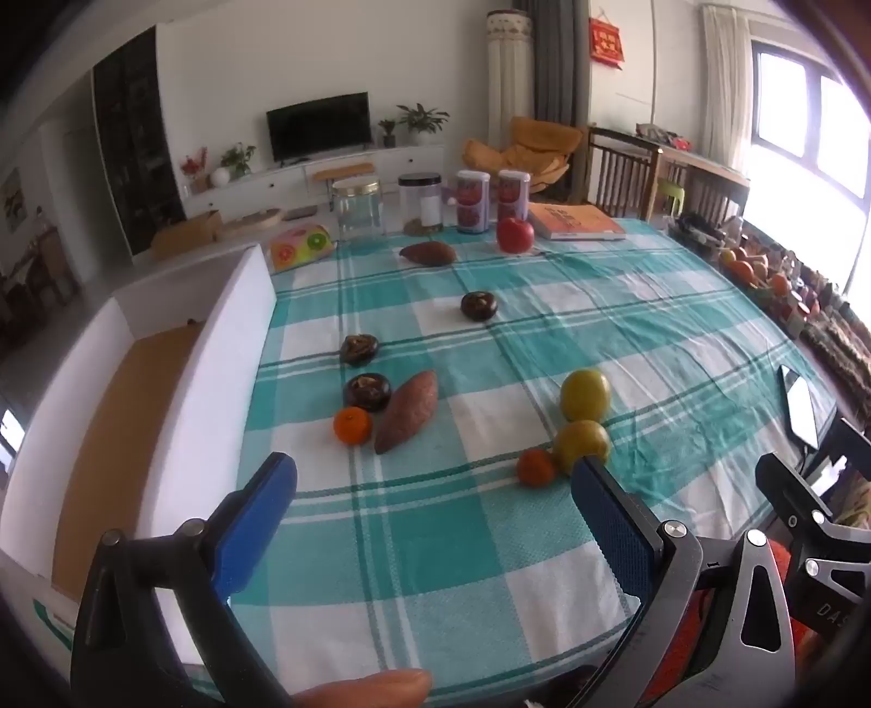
1. Let me know whether the sweet potato at <412, 404> exceeds 3 in in width.
no
2. What's the z-distance of the small orange at <352, 423> from the camera? Use inches. A rough figure will do.
about 11 in
3. Test: the small orange at <352, 423> width greater than 0.6 in?
yes
4. Distance of the book at <558, 222> from the lens? Use inches. A rough figure will do.
about 24 in
5. How long is the sweet potato at <412, 404> from one end to the other? Use inches. A rough figure will do.
about 3 in
6. Give me the range from the camera to the red apple at <515, 235>. Use inches. A rough figure will do.
about 21 in
